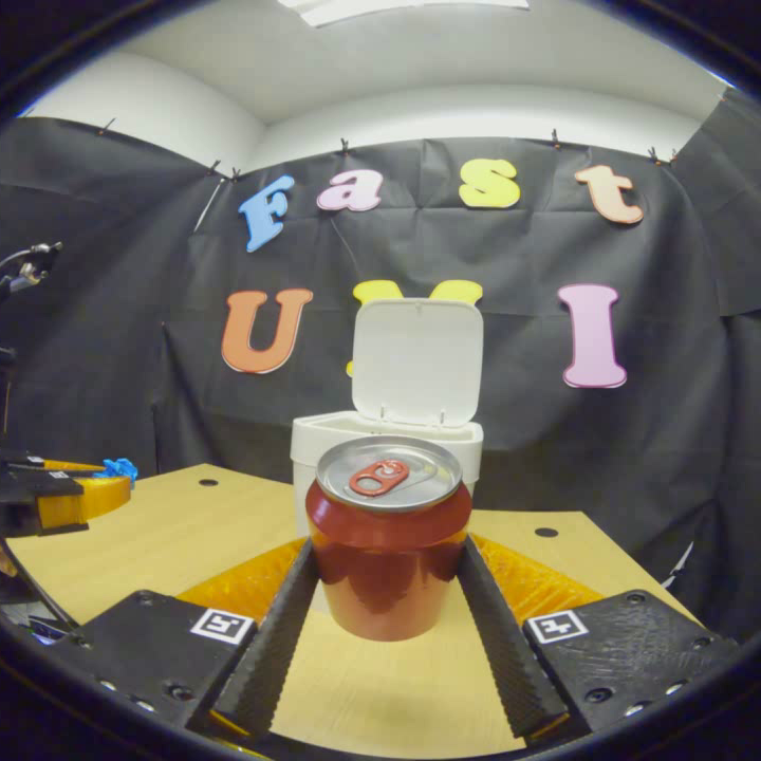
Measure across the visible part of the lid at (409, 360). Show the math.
Physical size ≈ 19.4 cm
Endpoints: (353, 359), (480, 363)
Size in the image = sqrt((480 - 353)^2 + (363 - 359)^2) = 127 px
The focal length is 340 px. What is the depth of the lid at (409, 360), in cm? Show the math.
Distance from the camera = focal length * physical size / size in the image = 340 * 19.4 / 127 = 51.9 cm
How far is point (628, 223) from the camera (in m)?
0.686
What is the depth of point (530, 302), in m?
0.792
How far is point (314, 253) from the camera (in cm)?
96.0
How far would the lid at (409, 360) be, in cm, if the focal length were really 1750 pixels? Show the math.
Distance from the camera = focal length * physical size / size in the image = 1750 * 19.4 / 127 = 267.3 cm
